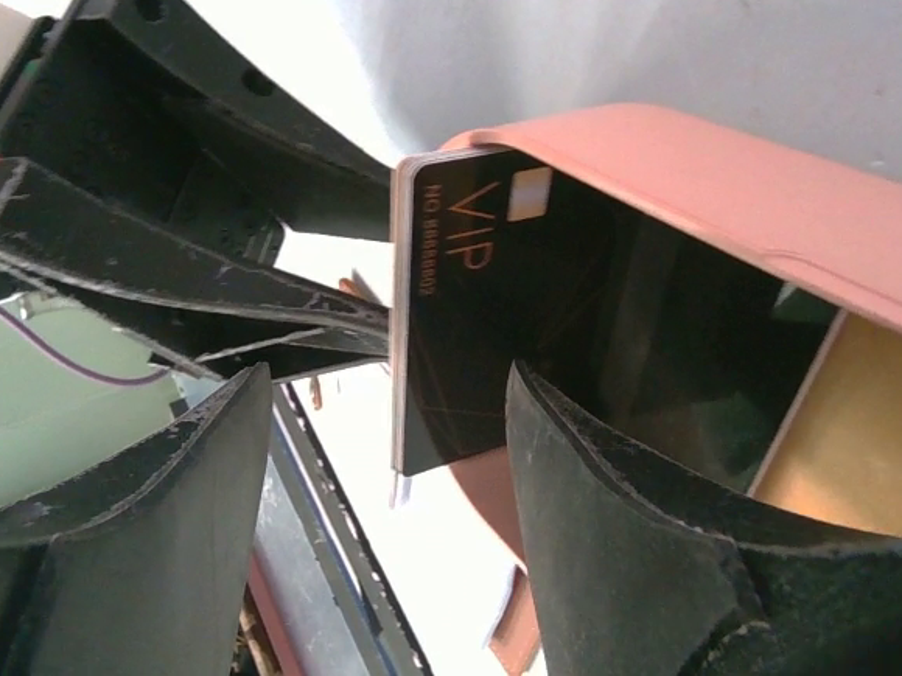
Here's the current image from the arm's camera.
camera depth of the black VIP card at (506, 226) (cm): 13.5
sideways move to the black VIP card at (506, 226) (cm; positive means left): -2.4
